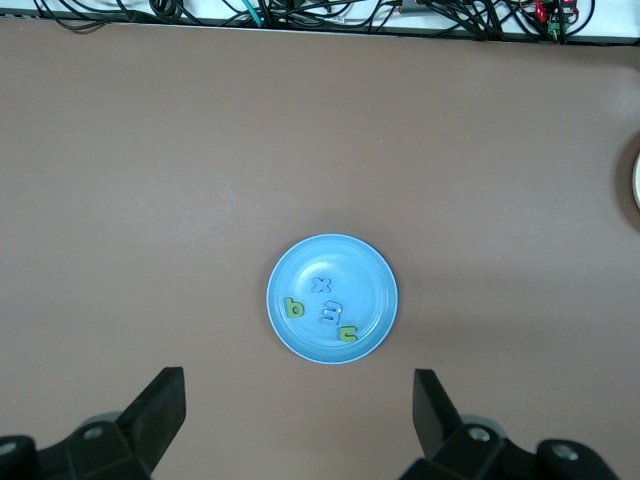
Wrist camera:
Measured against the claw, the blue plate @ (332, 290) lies right.
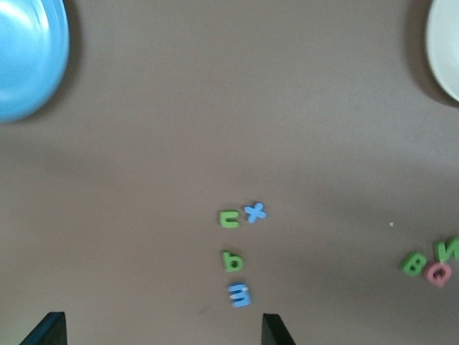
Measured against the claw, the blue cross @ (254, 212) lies right.
